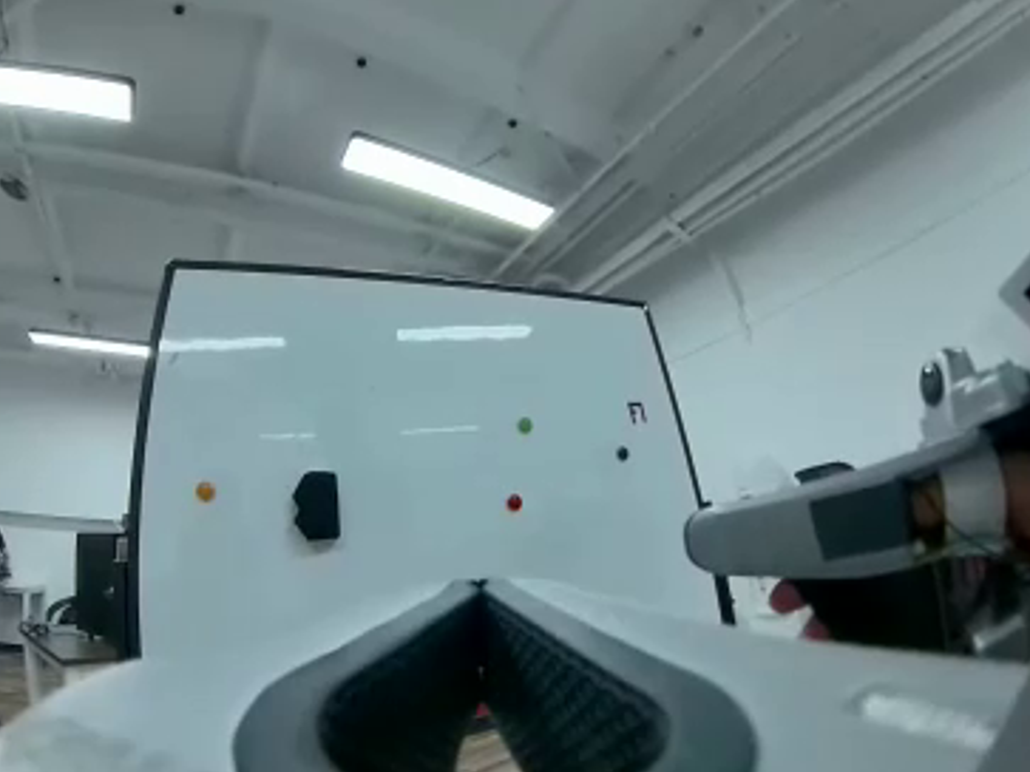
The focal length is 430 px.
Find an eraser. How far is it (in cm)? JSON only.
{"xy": [316, 509], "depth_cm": 65.2}
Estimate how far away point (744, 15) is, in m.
1.85
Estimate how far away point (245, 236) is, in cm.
307.9
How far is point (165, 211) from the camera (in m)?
2.66
